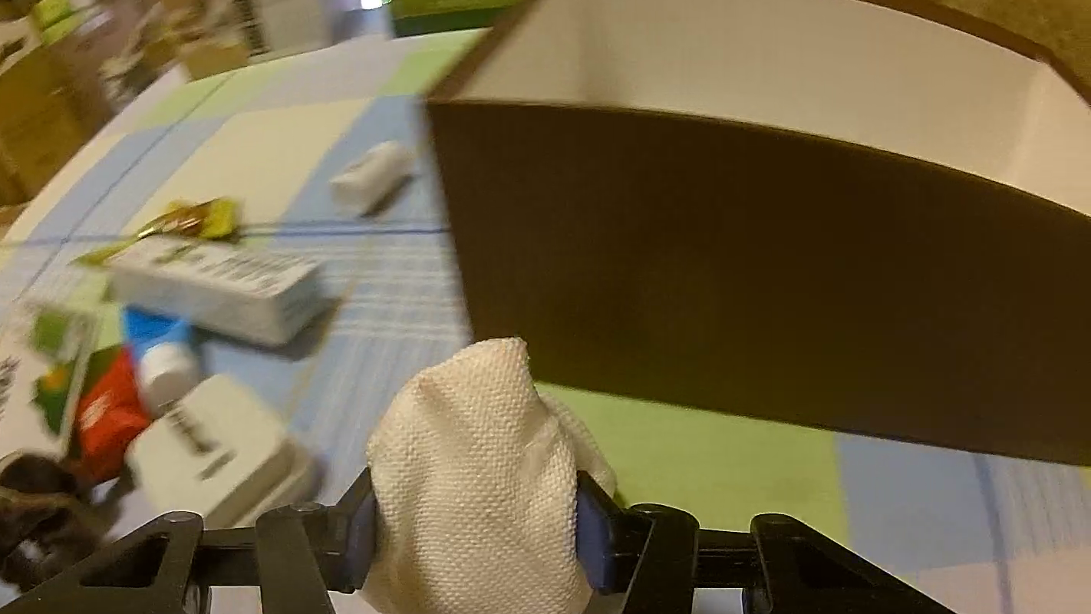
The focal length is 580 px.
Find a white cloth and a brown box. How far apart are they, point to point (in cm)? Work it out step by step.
White cloth: at (475, 460), depth ≈ 11.8 cm
Brown box: at (730, 186), depth ≈ 13.7 cm
Offset across the image ≈ 9.4 cm
Depth offset = 13.7 - 11.8 = 1.9 cm
Total distance = √(offset across the image² + depth offset²) = √(9.4² + 1.9²) = 9.6 cm
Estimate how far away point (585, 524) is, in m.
0.109
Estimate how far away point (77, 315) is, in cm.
25.7
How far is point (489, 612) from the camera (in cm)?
11.7
